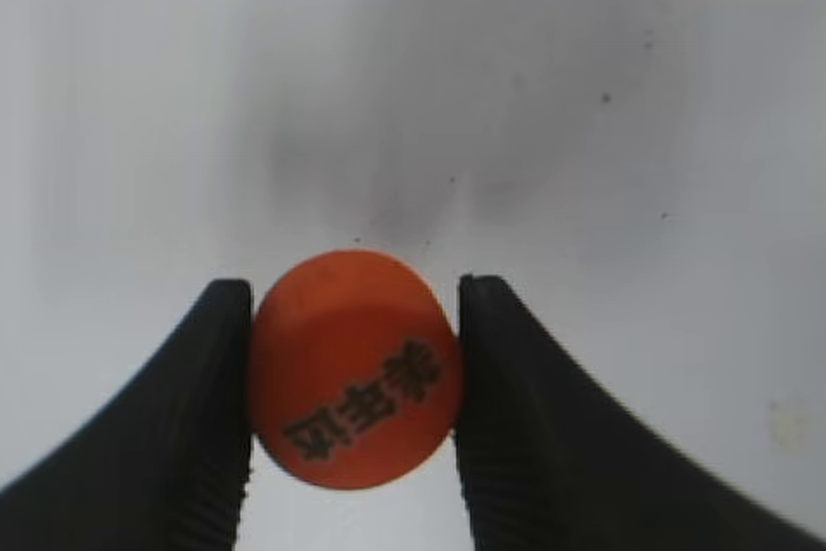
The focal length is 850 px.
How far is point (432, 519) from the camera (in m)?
0.15
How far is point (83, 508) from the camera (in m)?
0.07
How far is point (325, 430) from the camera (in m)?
0.11
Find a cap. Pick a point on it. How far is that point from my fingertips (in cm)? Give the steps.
Where the fingertips would meet: pixel (359, 344), depth ~ 12.1 cm
Cap: pixel (355, 372), depth ~ 10.6 cm
Forward = object depth - fingertip depth = 10.6 - 12.1 = -1.5 cm
Right of the fingertips ~ 0.0 cm
Down from the fingertips ~ 0.0 cm
Total distance = sqrt(forward**2 + right**2 + down**2) = sqrt((-1.5)**2 + 0.0**2 + 0.0**2) = 1.5 cm
